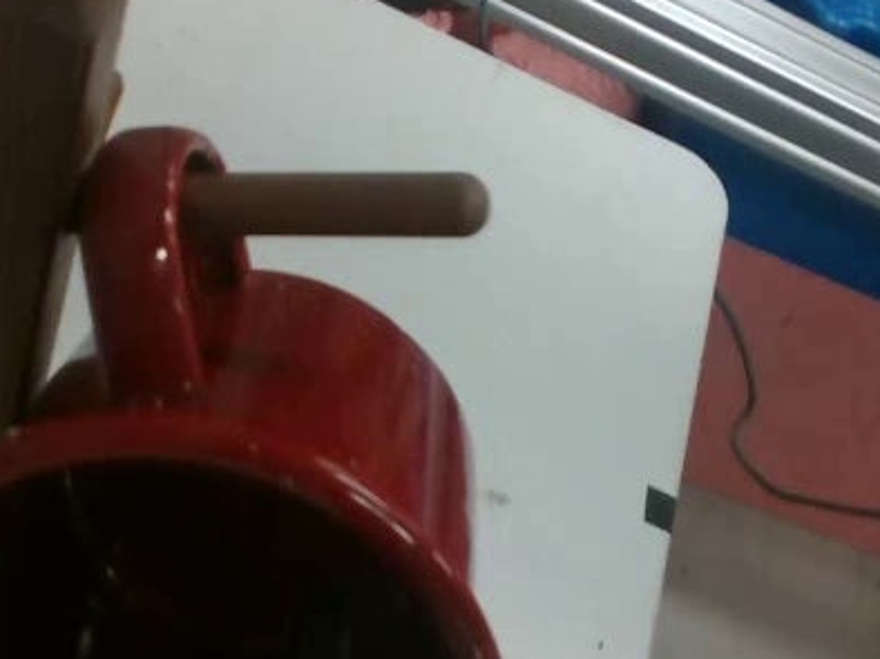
Which way, left or right in the camera view, would the mug need to slide to close the horizontal gap with the horizontal peg?
Options: right | left
right

Hauling the mug over to the horizontal peg, which side of the mug is the leading side, right or left?
Options: right | left
right

